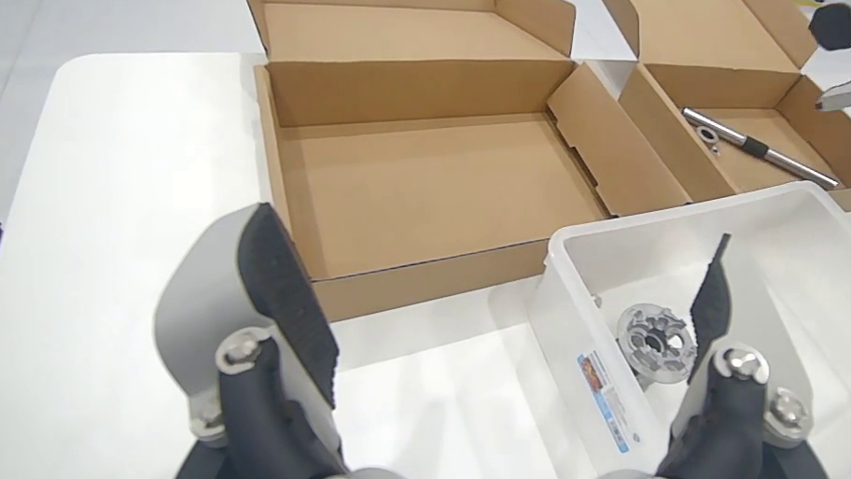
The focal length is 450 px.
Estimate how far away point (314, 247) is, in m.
0.36
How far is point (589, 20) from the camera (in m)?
1.93
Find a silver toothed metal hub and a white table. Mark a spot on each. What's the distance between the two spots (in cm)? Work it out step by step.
Silver toothed metal hub: pixel (654, 340), depth ≈ 32.7 cm
White table: pixel (104, 209), depth ≈ 34.4 cm
Gap across the image ≈ 43.9 cm
Depth gap = 34.4 − 32.7 = 1.7 cm
Total distance = √(gap across the image² + depth gap²) = √(43.9² + 1.7²) = 43.9 cm
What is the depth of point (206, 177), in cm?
38.4
